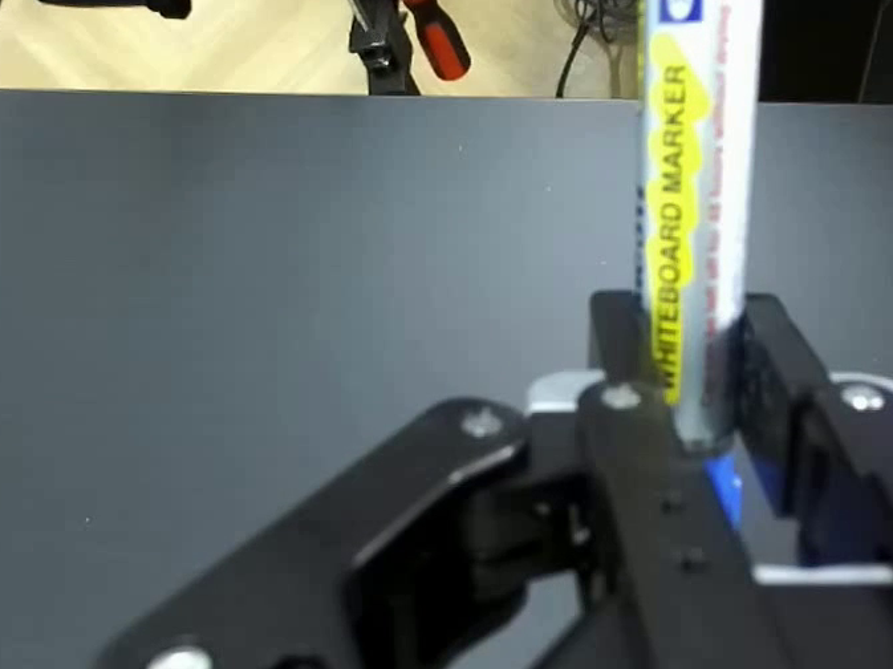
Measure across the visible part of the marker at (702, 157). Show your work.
True span ≈ 1.7 cm
Endpoints: (643, 156), (753, 158)
Span in pixels = √((753 − 643)² + (158 − 156)²) = 110 px
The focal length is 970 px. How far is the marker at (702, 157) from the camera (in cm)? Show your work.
Distance from the camera = focal length × true span ÷ span in pixels = 970 × 1.7 ÷ 110 = 15.0 cm
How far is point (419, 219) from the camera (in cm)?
47.3
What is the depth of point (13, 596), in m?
0.43
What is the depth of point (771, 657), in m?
0.07
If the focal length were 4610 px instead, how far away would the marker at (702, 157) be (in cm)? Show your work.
Distance from the camera = focal length × true span ÷ span in pixels = 4610 × 1.7 ÷ 110 = 71.2 cm
